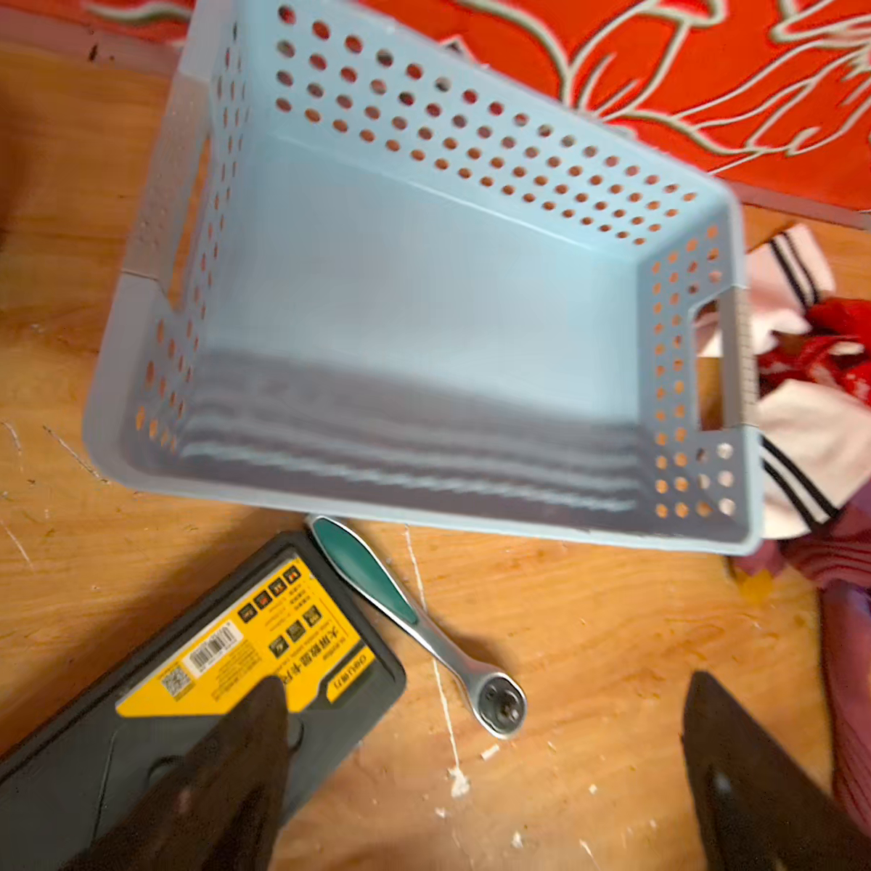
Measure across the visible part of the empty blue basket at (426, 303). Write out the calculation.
Real size ≈ 29.6 cm
Edges: (134, 229), (747, 318)
Size in pixels = √((747 - 134)² + (318 - 229)²) = 619 px
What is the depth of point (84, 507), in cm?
20.9
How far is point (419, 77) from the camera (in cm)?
24.7
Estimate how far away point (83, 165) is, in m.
0.237
